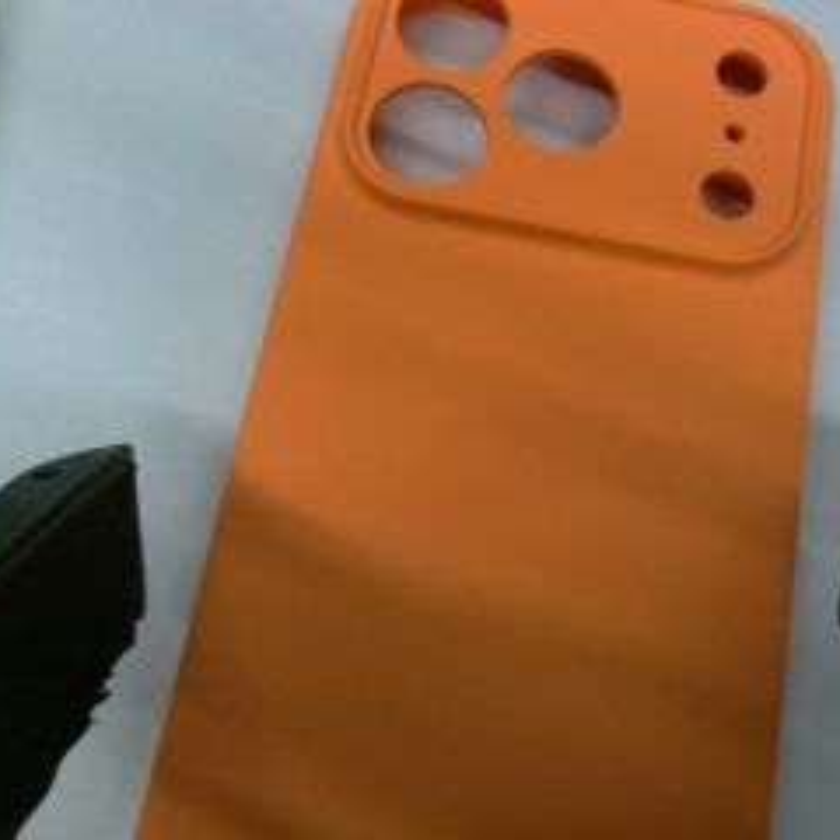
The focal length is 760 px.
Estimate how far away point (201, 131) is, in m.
0.120
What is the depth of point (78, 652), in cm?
7.1
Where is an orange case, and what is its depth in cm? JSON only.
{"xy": [484, 656], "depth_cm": 9.8}
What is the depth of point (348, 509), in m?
0.100
